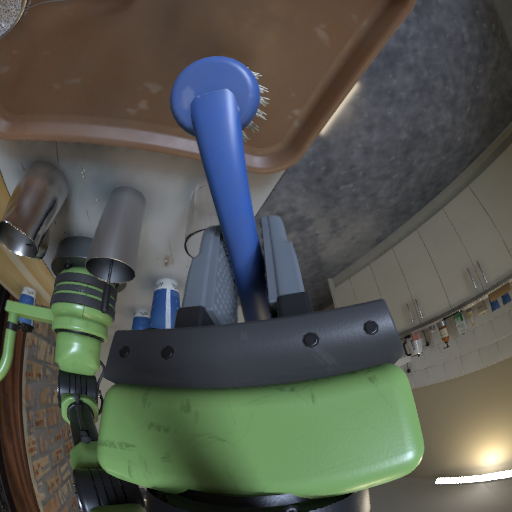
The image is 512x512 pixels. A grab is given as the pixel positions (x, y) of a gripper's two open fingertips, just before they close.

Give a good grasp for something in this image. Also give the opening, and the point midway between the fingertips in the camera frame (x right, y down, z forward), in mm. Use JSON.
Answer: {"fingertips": [[85, 232], [148, 250]], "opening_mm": 84, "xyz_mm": [-169, -18, 248]}

